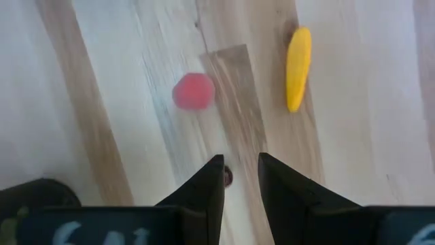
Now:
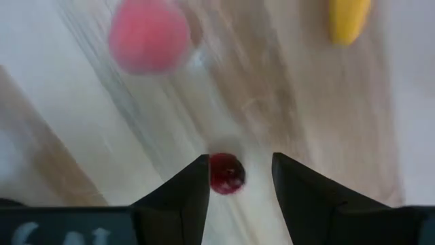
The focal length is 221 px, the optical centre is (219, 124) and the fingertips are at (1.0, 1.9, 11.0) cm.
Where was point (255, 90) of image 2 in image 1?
[244, 129]
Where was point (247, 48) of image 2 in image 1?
[242, 104]
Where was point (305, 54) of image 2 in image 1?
[273, 114]
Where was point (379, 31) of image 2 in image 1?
[311, 108]
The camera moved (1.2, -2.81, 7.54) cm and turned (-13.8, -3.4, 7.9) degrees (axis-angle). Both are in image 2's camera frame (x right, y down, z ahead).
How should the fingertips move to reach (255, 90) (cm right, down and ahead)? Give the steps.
Match in image 1: (244, 129)
Lens distortion: small
Without the rotation = (244, 129) rotated by (13.8, 3.4, -7.9) degrees = (255, 70)
Parallax in y = 70 - 90 = -20 px
Pixels from centre = 70 - 124 = -54 px
Depth = (focal length * move down - pixels from centre * move ahead) / parallax = (221 * (-2.81) - (-54) * 7.54) / (-20) = (-621.01 - (-407.16)) / (-20) = -213.85 / (-20) = 10.7 cm
Right of the camera = (x - centre x) * depth / focal length = (255 - 219) * 10.7 / 221 = 1.7 cm
Down from the camera = (y - centre y) * depth / focal length = (90 - 124) * 10.7 / 221 = -1.6 cm
Offset = (right, down, depth) - fingertips = (1.7, -1.6, 10.7) - (1.0, 1.9, 11.0) = (0.7, -3.5, -0.3) cm
Is that point where the fingertips would close? no
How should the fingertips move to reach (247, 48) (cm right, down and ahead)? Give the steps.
Match in image 1: (242, 104)
Lens distortion: small
Without the rotation = (242, 104) rotated by (13.8, 3.4, -7.9) degrees = (250, 44)
Parallax in y = 44 - 48 = -4 px, too small to triangulate
Estimated depth ~ 10.1 cm
Right of the camera = (x - centre x) * depth / focal length = (247 - 219) * 10.1 / 221 = 1.3 cm
Down from the camera = (y - centre y) * depth / focal length = (48 - 124) * 10.1 / 221 = -3.5 cm
Offset = (right, down, depth) - fingertips = (1.3, -3.5, 10.1) - (1.0, 1.9, 11.0) = (0.3, -5.4, -0.9) cm
Is that point where the fingertips would close? no
